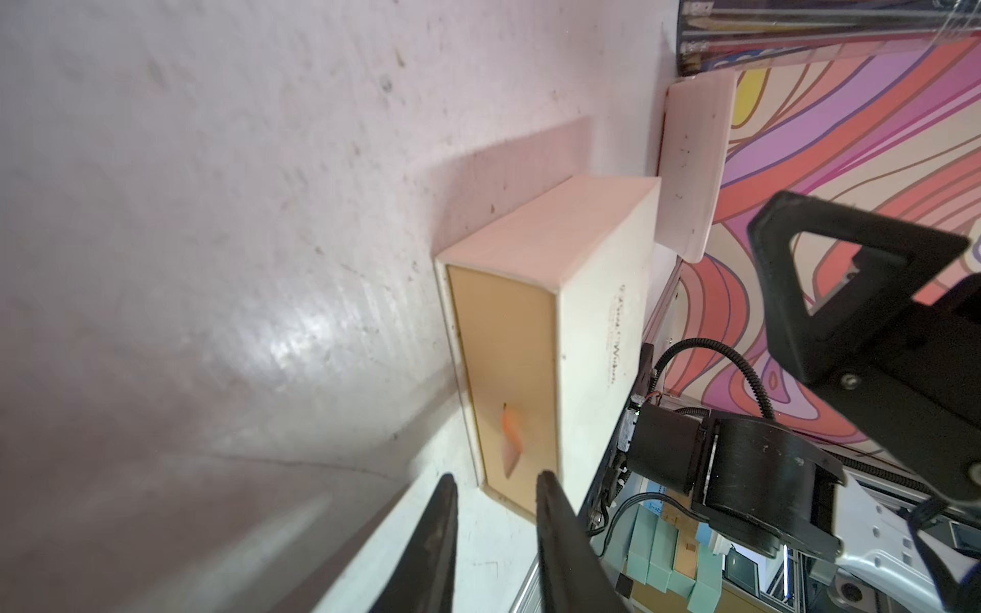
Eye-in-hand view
Straight-line range from the fingertips to the box at pixel (546, 277): six centimetres.
